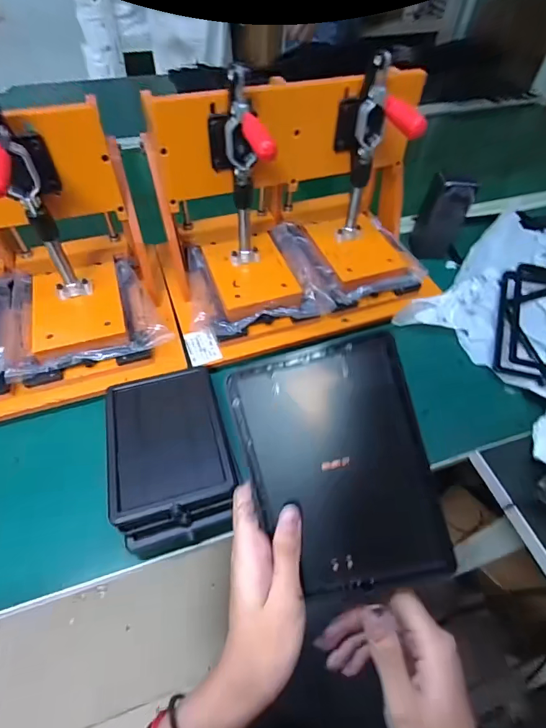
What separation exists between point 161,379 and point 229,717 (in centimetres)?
31.8

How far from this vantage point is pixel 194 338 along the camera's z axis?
0.51 meters

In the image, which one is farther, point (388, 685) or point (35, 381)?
point (35, 381)

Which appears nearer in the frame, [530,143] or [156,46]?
[530,143]

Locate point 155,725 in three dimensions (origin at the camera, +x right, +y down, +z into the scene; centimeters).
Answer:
(-7.4, 22.6, 24.5)

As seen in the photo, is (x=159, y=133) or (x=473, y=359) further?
(x=473, y=359)

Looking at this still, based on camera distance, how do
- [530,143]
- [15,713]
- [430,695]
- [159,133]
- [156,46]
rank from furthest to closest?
[156,46] → [530,143] → [15,713] → [159,133] → [430,695]

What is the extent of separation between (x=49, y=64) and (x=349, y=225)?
2.28 metres

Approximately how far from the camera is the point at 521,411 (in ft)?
1.54

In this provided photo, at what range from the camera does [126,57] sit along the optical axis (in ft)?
6.50

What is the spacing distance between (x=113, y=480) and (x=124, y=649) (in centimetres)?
81.6

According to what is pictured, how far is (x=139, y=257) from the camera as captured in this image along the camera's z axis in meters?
0.51

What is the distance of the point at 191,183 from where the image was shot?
468 millimetres

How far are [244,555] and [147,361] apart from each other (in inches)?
11.98

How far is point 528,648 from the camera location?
2.878 feet

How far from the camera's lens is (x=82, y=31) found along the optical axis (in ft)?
6.18

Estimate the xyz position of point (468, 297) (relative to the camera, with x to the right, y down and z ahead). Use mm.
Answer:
(281, -95, 564)

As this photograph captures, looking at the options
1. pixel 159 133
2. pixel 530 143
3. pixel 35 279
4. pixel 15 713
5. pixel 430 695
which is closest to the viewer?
pixel 430 695

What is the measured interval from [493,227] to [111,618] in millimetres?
1176

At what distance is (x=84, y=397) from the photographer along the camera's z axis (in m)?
0.47

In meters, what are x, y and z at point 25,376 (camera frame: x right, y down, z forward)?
(-0.279, 0.014, 0.442)

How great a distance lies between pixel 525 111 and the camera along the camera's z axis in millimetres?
1170

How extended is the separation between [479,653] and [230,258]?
45.29 inches
